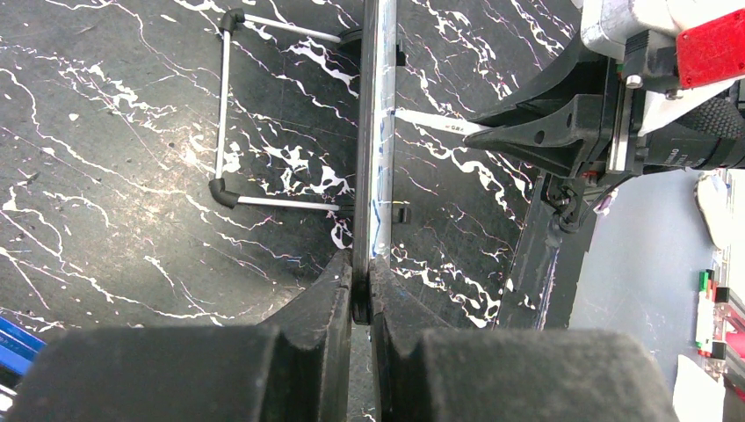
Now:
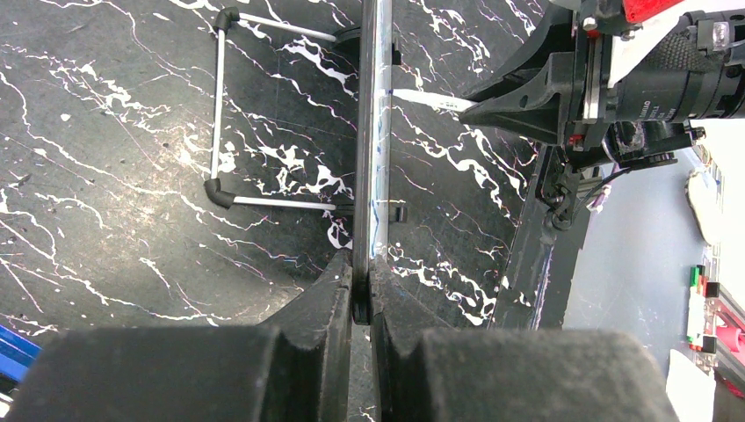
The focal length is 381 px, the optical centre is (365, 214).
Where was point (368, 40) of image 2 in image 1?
[369, 41]
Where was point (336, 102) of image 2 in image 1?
[340, 103]
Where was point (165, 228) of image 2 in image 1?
[170, 226]
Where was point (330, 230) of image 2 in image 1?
[334, 231]
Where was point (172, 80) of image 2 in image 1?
[179, 81]
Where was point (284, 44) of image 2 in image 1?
[289, 45]
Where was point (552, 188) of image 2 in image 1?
[557, 190]
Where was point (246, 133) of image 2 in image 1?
[251, 133]
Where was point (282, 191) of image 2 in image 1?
[286, 191]
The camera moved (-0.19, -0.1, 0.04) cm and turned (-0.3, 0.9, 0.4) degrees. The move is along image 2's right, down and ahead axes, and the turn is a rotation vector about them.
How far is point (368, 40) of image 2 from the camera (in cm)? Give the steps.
Same point in image 1: (369, 41)
Lens distortion: small
Corrected for the turn = (369, 41) rotated by (0.3, -0.9, -0.4) degrees = (362, 39)
Disparity in x = 362 - 368 = -6 px, too small to triangulate
Estimated depth: about 13.6 cm
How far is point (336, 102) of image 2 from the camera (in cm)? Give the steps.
Same point in image 1: (340, 103)
Lens distortion: small
Corrected for the turn = (340, 103) rotated by (0.3, -0.9, -0.4) degrees = (333, 101)
Disparity in x = 333 - 336 = -3 px, too small to triangulate
Estimated depth: about 35.0 cm
